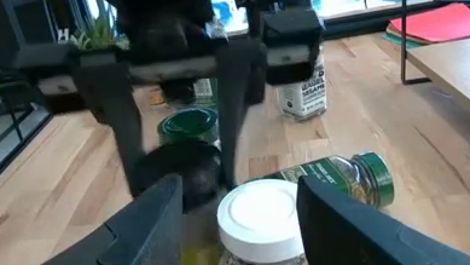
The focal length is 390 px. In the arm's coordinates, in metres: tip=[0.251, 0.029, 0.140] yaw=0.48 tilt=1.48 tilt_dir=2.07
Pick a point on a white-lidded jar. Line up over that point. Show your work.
White-lidded jar: at (261, 237)
Spot straight below the gripper: below the picture
Error right in the picture ≈ 0.005 m
Error up in the picture ≈ 0.037 m
Picture right, in the arm's axes = (cos(yaw), sin(yaw)) = (cos(0.48), sin(0.48)) = (0.887, 0.462)
Picture up, in the arm's axes = (-sin(yaw), cos(yaw)) = (-0.462, 0.887)
Move = error right × picture right + error up × picture up = 0.005 × (0.887, 0.462) + 0.037 × (-0.462, 0.887) = (-0.013, 0.035) m
Target = tip + move = (0.251, 0.029) + (-0.013, 0.035) = (0.238, 0.064) m
Length of the move = √((-0.013)² + 0.035²) = 0.037 m
Lined up to begin with (within 0.02 m)? 0.037 ≥ 0.02, so no
